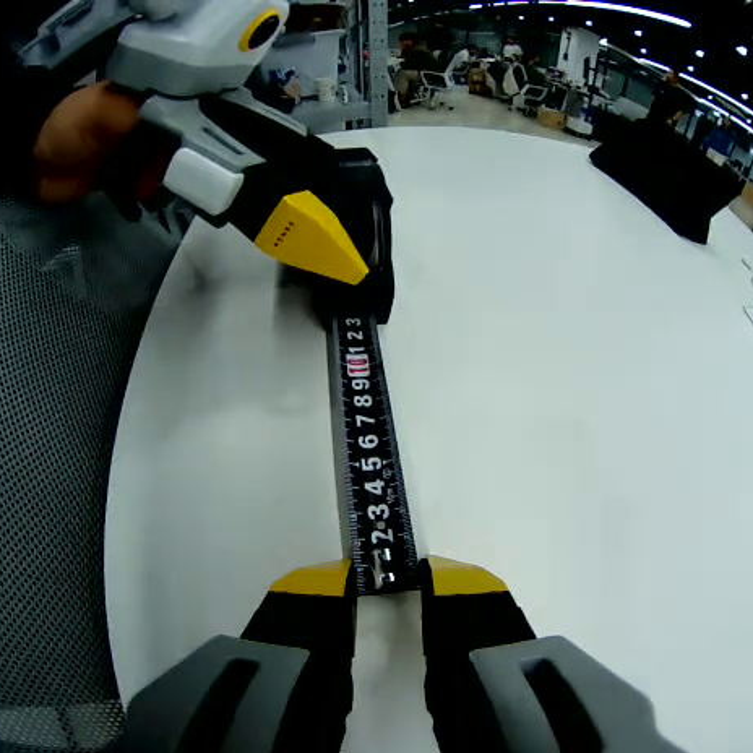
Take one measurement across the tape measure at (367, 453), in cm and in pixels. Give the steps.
Actual span ≈ 2.4 cm
Opposite edges: (337, 459), (396, 449)
Span in the image = √((396 − 337)² + (459 − 449)²) = 60 px
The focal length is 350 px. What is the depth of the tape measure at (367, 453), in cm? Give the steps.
Depth = focal length × actual span / span in the image = 350 × 2.4 / 60 = 14.0 cm
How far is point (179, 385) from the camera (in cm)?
17.3
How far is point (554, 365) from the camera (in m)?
0.172
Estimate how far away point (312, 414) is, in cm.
16.1
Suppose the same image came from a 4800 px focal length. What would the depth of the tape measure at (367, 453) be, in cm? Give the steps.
Depth = focal length × actual span / span in the image = 4800 × 2.4 / 60 = 192.0 cm
